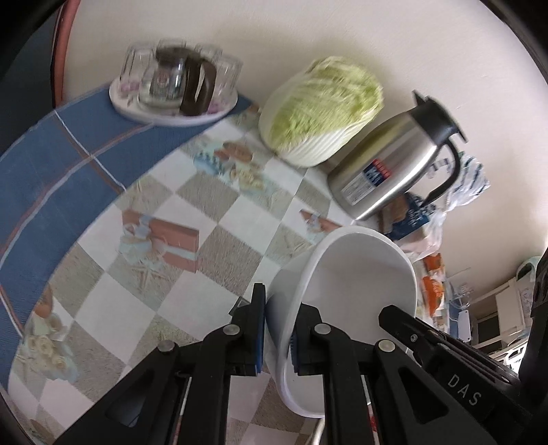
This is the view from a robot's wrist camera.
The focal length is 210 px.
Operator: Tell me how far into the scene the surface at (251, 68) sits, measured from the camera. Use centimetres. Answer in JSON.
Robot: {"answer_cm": 36.4}
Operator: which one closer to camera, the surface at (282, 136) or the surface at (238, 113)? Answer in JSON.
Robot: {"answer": "surface at (282, 136)"}
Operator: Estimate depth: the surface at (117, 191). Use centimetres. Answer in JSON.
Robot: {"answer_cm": 19.3}
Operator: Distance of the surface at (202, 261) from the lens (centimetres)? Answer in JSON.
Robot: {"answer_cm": 21.4}
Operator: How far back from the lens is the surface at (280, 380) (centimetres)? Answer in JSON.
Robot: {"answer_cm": 7.6}
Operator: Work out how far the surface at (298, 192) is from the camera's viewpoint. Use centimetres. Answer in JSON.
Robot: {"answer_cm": 34.1}
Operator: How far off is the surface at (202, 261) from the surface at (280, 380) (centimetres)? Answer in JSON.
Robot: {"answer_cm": 16.3}
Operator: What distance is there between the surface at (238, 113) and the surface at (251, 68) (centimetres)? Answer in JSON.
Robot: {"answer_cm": 13.2}
